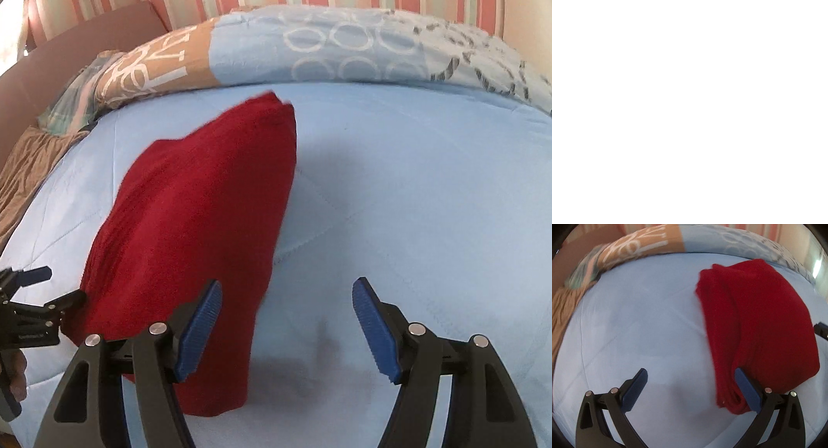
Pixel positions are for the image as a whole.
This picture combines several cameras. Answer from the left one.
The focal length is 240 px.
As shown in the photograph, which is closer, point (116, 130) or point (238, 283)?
point (238, 283)

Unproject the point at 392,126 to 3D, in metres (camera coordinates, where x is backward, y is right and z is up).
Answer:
(-0.307, 0.175, 0.147)

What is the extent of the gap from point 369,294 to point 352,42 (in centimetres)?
51.1

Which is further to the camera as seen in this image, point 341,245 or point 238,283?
point 341,245

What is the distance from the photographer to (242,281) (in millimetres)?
152

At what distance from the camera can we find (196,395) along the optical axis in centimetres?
10.5

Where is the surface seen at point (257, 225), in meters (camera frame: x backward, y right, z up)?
(-0.173, -0.013, -0.001)

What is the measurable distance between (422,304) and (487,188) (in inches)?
7.57

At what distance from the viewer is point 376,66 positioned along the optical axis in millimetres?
385

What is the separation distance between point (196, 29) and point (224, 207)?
0.663 metres

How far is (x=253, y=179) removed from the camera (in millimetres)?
182

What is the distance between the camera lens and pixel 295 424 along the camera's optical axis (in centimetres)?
12.4

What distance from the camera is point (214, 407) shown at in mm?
106

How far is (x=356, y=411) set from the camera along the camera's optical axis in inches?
4.81

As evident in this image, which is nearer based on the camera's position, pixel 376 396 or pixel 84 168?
pixel 376 396

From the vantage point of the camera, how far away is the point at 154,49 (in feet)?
1.672

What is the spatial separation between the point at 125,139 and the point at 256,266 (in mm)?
514
